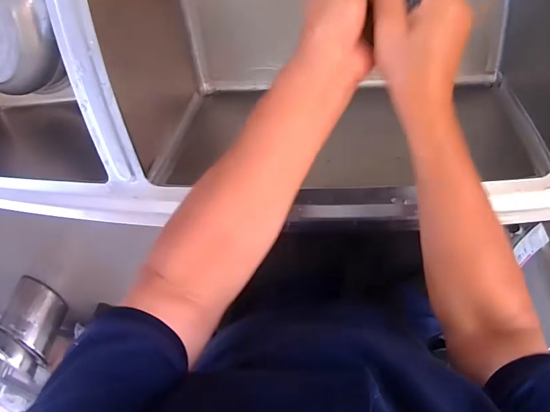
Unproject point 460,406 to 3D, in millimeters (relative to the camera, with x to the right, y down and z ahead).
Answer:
(109, 135, 224)

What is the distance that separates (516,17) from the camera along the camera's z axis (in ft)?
1.541

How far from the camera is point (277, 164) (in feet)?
1.058

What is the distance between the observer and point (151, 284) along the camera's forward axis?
32.2 cm

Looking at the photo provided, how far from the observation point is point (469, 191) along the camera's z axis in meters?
0.314

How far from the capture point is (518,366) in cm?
26.5

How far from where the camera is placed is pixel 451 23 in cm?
27.3

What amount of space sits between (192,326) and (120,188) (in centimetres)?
29.6

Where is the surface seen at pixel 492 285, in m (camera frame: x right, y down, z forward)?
(0.180, 0.076, 0.315)

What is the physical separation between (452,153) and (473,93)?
1.151 ft

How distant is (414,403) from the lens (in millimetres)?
227

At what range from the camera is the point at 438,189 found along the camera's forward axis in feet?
1.050

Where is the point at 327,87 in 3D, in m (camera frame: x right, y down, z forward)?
(0.041, -0.093, 0.313)

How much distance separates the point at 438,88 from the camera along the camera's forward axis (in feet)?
0.968
